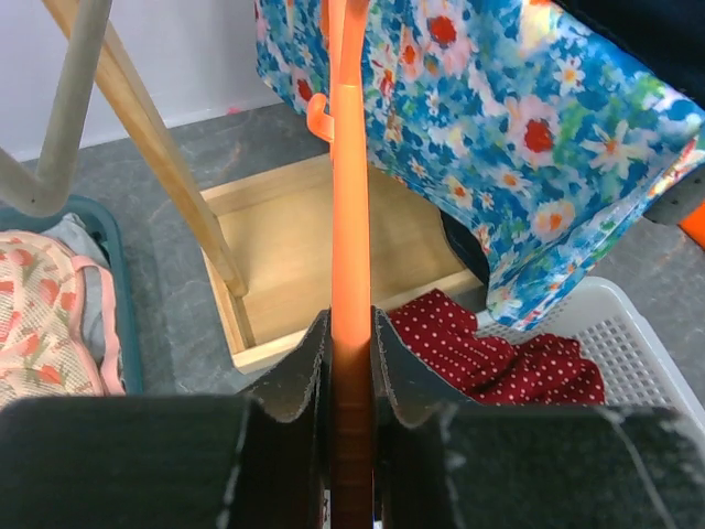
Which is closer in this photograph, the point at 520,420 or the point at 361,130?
the point at 520,420

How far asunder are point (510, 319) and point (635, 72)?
163mm

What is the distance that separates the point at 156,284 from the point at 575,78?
0.522 m

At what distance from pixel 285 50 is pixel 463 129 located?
231mm

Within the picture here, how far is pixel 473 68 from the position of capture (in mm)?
287

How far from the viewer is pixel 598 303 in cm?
48.8

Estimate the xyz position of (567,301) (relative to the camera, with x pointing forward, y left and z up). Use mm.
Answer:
(492, -239, -41)

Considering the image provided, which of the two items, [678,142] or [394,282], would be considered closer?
[678,142]

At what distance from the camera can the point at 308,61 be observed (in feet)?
1.405

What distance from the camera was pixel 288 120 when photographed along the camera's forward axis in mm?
677

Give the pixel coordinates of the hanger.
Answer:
(350,222)

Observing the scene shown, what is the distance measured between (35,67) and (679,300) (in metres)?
0.897

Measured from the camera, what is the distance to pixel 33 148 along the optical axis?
63.2cm

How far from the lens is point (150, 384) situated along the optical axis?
51.6 centimetres

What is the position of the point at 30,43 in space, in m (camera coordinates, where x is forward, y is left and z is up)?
(0.507, 0.389, 0.263)

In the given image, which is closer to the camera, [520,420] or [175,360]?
[520,420]

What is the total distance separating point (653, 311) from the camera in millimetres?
581

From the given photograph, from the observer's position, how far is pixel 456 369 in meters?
0.443
